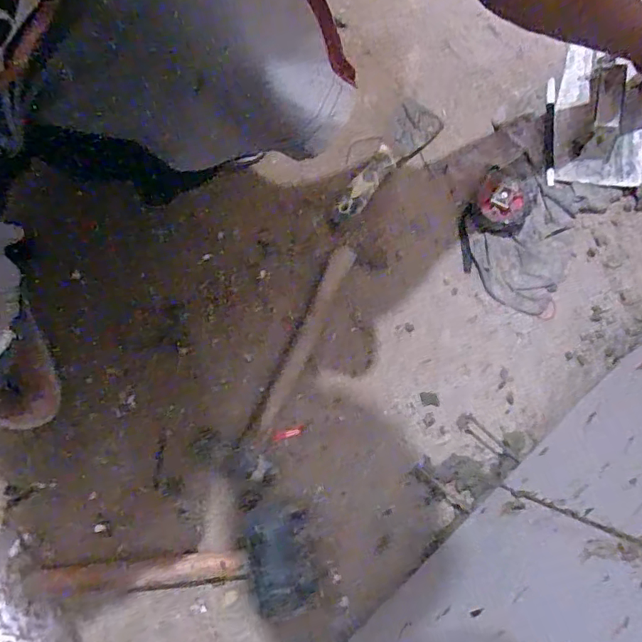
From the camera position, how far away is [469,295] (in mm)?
630

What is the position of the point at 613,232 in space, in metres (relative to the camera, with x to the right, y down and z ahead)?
(0.362, -0.110, 0.639)

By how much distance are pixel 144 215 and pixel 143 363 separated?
0.179m

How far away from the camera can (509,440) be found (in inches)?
23.22

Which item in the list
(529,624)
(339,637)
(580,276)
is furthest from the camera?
(580,276)

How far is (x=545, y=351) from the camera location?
24.36 inches

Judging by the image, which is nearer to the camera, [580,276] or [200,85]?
[200,85]

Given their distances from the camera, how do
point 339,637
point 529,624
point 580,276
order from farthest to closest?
point 580,276 > point 339,637 > point 529,624

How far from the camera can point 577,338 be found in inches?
24.49

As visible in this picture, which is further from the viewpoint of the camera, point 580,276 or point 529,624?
point 580,276

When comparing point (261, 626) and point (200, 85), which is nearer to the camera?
point (200, 85)

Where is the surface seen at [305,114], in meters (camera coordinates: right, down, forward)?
(-0.009, -0.119, 0.298)

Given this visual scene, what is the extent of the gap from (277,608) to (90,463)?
0.874ft

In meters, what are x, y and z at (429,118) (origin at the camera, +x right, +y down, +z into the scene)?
(0.140, -0.262, 0.669)

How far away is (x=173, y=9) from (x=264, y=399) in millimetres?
415

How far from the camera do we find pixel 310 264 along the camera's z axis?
0.641m

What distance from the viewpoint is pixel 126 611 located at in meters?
0.576

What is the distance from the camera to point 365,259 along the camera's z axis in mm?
638

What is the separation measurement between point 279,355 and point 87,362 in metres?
0.224

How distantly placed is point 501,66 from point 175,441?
62.7 centimetres

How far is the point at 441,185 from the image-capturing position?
0.650 metres

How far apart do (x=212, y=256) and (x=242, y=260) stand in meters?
0.037

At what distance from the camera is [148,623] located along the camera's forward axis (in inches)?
22.54
